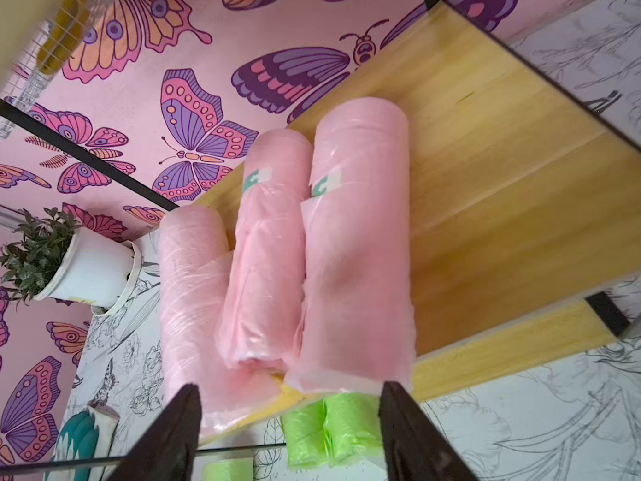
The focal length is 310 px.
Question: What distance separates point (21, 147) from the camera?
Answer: 49.5 cm

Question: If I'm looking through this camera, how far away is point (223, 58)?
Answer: 40.4 cm

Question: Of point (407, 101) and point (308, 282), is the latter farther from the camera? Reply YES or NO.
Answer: NO

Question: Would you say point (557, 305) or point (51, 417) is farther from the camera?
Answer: Point (51, 417)

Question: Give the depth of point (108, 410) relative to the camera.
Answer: 53.3 cm

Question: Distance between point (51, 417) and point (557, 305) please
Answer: 91.4 cm

